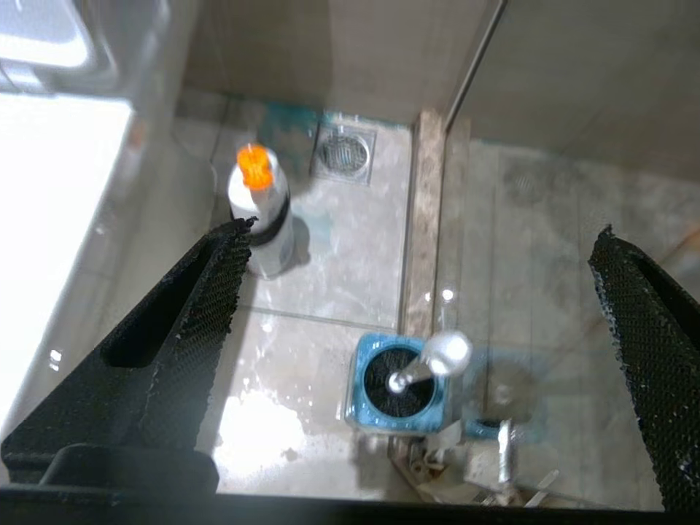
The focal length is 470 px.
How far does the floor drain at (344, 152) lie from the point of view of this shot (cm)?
79.8 centimeters.

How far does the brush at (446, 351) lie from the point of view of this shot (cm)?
25.9 centimeters.

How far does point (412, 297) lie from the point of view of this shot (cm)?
67.5 centimeters.

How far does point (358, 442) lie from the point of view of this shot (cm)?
64.9 centimeters.

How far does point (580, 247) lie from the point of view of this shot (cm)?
75.5 centimeters.

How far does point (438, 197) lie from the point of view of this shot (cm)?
73.1 centimeters.

